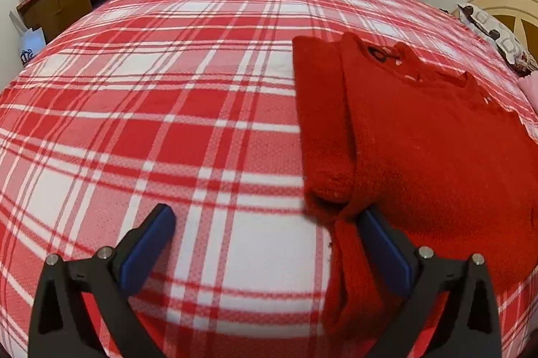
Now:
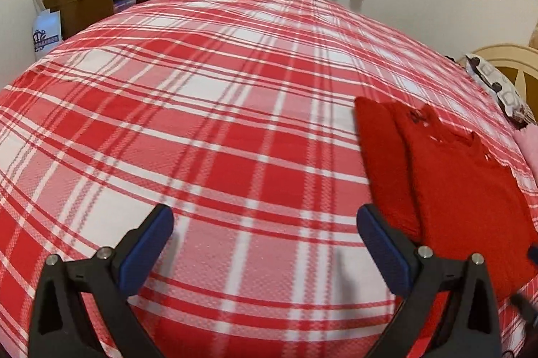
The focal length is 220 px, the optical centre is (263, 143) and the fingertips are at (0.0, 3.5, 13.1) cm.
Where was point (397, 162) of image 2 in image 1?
[336, 99]
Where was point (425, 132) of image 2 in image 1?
[395, 70]
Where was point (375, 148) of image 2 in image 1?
[308, 89]
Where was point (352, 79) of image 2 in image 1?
[303, 25]
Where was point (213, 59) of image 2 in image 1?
[151, 36]
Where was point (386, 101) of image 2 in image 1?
[338, 40]
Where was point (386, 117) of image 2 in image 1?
[330, 51]
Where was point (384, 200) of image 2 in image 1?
[315, 150]
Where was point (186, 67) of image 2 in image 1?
[125, 50]
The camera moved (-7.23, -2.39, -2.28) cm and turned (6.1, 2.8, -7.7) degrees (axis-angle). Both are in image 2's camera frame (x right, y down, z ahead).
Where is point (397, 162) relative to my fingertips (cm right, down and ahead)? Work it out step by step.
Same point in image 1: (336, 99)
Lens distortion: too large to triangulate
Estimated depth ~ 16.6 cm
Right of the camera ~ 11.6 cm
Down from the camera ~ 1.6 cm
Offset = (right, down, depth) - fingertips = (11.6, 1.6, 16.6) - (0.0, 3.5, 13.1) = (11.6, -1.9, 3.5) cm
Between the fingers? no
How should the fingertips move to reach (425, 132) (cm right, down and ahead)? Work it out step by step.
Same point in image 1: (395, 70)
Lens distortion: too large to triangulate
Estimated depth ~ 24.1 cm
Right of the camera ~ 22.2 cm
Down from the camera ~ -1.6 cm
Offset = (right, down, depth) - fingertips = (22.2, -1.6, 24.1) - (0.0, 3.5, 13.1) = (22.2, -5.1, 11.0) cm
Between the fingers? no
